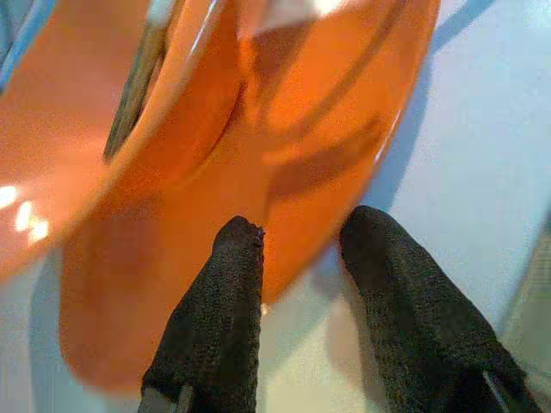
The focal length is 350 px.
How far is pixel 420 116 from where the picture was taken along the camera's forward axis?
0.331 feet

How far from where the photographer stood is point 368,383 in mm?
88

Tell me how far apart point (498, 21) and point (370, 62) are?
0.123ft

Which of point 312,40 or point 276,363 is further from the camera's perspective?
point 312,40

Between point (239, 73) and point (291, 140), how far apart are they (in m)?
0.05

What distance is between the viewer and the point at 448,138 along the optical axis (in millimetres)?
99

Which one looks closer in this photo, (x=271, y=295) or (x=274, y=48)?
(x=271, y=295)

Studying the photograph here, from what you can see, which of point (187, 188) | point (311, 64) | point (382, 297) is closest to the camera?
point (382, 297)

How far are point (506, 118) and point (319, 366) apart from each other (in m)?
0.09

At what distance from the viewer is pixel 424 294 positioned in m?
0.06

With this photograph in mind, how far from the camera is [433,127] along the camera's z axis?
10.2cm

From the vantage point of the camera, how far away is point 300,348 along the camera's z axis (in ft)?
0.33

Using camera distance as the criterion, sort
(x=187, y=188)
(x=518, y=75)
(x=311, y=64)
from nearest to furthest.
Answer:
(x=518, y=75)
(x=311, y=64)
(x=187, y=188)

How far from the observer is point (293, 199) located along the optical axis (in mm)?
115

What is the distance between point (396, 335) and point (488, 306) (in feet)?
0.10

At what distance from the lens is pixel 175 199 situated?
0.516 ft

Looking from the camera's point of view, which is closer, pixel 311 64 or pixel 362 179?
pixel 362 179

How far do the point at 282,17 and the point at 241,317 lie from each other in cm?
13.0

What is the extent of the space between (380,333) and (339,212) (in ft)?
0.12

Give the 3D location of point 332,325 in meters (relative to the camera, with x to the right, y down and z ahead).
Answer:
(0.015, 0.033, 0.098)

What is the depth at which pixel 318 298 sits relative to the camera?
10.2cm

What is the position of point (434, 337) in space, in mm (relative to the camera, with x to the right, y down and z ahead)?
(26, 22, 58)

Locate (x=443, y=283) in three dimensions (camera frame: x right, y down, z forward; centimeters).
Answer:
(3.1, 1.4, 6.6)
